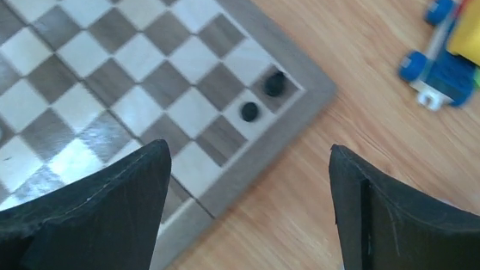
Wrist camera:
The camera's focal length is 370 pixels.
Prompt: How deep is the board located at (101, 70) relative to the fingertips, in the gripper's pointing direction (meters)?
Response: 0.120

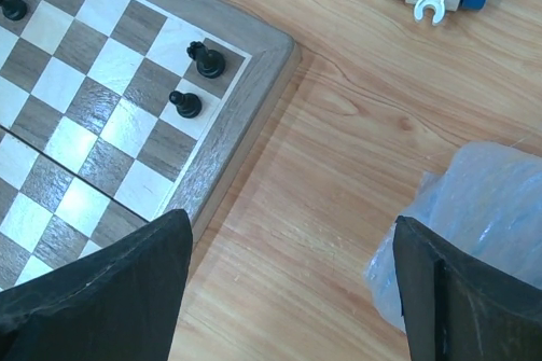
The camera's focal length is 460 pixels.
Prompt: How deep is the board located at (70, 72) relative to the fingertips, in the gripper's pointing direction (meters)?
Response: 0.162

